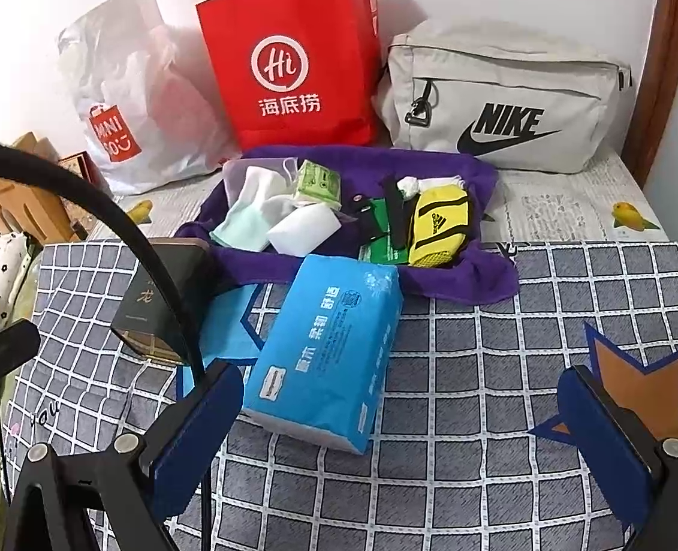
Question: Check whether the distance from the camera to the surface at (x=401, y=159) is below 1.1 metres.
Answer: Yep.

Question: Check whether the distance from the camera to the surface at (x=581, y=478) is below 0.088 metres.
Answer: Nope.

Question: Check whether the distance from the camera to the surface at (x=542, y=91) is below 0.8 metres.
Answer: Yep.

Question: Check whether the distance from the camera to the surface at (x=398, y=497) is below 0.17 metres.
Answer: Nope.

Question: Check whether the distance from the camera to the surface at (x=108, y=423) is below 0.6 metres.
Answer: Yep.

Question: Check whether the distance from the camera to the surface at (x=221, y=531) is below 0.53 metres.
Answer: Yep.

